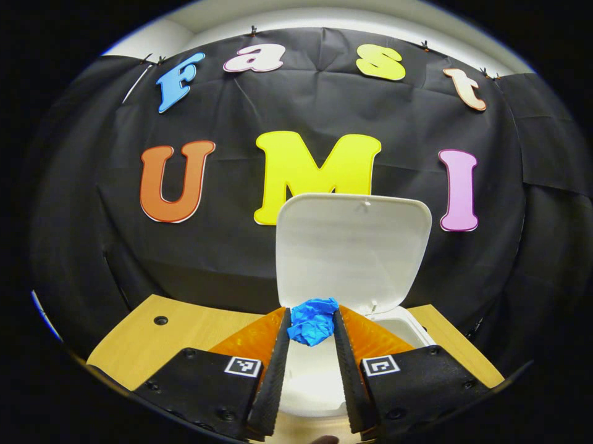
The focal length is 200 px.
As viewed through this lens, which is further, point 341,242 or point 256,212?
point 256,212

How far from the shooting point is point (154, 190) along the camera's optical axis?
20.73 inches

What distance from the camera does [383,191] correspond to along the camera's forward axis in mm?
502

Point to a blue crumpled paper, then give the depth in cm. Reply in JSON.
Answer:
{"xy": [312, 320], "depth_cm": 12.2}

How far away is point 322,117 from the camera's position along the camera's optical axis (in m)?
0.483

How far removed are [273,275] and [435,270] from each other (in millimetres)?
531

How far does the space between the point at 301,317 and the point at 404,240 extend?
16.2 cm

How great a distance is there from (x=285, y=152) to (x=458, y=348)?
0.806 m

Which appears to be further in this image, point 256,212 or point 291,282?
point 256,212

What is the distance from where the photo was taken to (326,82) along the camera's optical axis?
460 mm

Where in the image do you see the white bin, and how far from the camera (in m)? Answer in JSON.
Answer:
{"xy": [409, 325], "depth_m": 0.205}

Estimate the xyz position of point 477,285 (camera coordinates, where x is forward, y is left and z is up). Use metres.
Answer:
(0.534, -0.769, -0.314)

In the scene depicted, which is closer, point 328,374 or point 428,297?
point 328,374

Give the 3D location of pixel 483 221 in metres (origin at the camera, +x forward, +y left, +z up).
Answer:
(0.487, -0.686, 0.006)

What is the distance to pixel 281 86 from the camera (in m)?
0.470

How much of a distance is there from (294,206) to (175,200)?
50.5cm

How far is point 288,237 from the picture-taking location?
0.720 ft

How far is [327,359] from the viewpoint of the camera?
0.757ft

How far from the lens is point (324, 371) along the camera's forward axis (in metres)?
0.230
